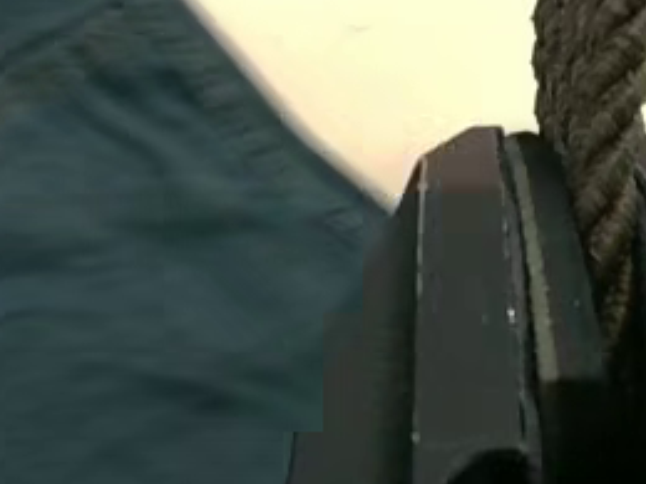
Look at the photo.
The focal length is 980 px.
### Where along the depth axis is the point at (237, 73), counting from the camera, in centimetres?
33.0 cm.

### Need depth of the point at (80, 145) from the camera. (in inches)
11.2 in.

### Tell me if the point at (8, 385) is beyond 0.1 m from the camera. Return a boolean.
True

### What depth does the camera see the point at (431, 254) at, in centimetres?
6.7 cm.

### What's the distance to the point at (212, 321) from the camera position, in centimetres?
25.7 cm.

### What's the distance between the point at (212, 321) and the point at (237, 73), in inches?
4.1 in.

